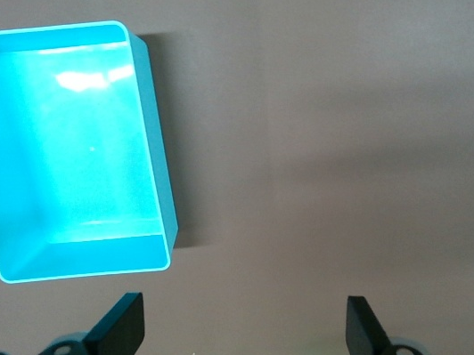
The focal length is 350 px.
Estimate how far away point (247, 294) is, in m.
0.613
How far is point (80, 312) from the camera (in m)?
0.614
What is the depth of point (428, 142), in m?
0.541
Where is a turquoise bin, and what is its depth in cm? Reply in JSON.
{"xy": [77, 201], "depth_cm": 55.2}
